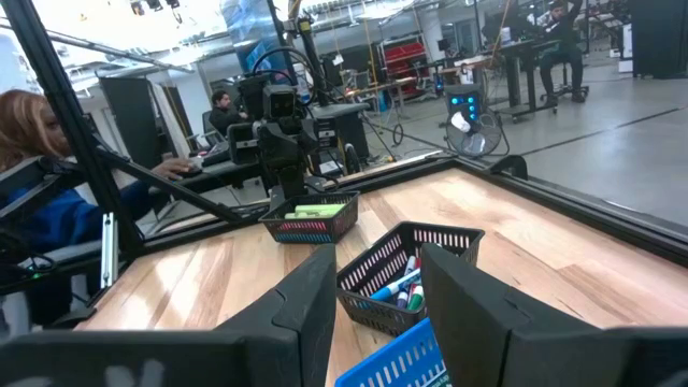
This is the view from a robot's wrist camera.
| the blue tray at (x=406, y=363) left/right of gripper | Right |
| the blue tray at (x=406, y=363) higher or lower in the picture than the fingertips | Lower |
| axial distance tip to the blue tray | 4.0 inches |
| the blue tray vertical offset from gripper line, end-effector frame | 5.9 inches down |
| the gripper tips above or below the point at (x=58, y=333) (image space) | Above |
